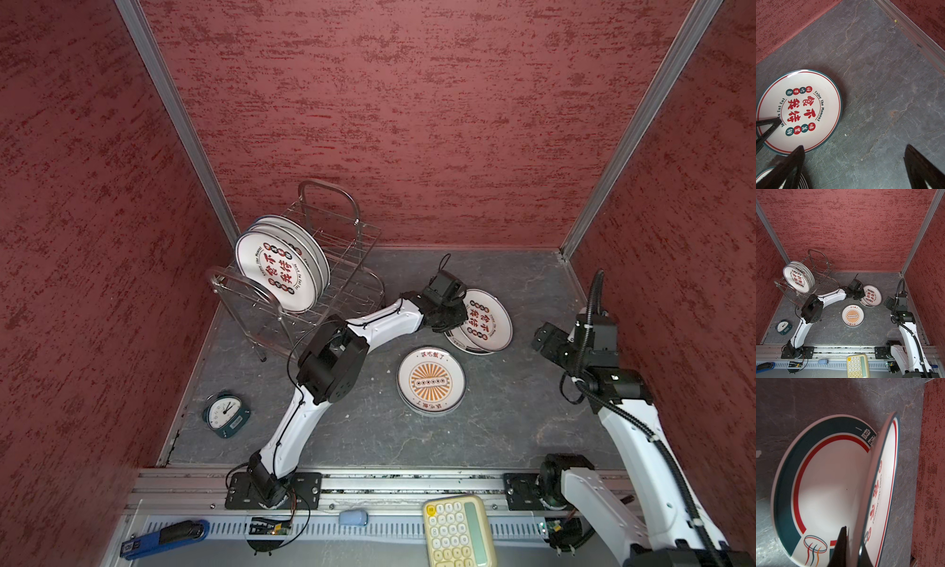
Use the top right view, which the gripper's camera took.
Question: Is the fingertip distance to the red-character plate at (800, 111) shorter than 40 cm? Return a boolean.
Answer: true

